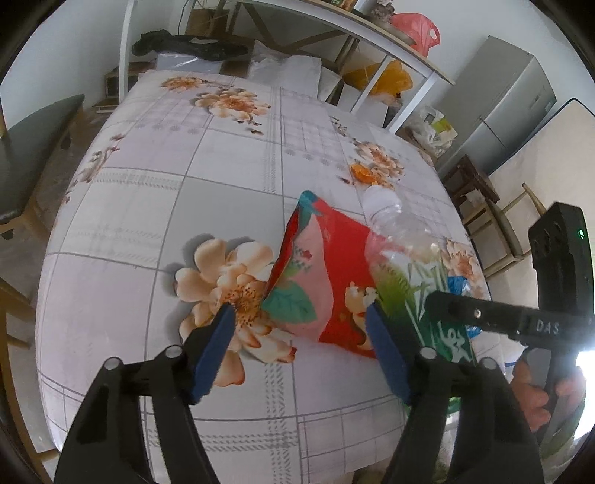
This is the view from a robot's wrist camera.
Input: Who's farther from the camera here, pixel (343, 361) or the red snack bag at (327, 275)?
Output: the red snack bag at (327, 275)
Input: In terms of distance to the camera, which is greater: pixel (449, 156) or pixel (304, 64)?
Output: pixel (449, 156)
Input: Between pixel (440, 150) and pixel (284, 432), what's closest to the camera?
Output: pixel (284, 432)
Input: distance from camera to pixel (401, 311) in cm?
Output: about 15.8 cm
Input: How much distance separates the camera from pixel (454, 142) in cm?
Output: about 134.1 cm
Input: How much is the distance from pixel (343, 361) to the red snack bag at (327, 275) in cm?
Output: about 7.1 cm
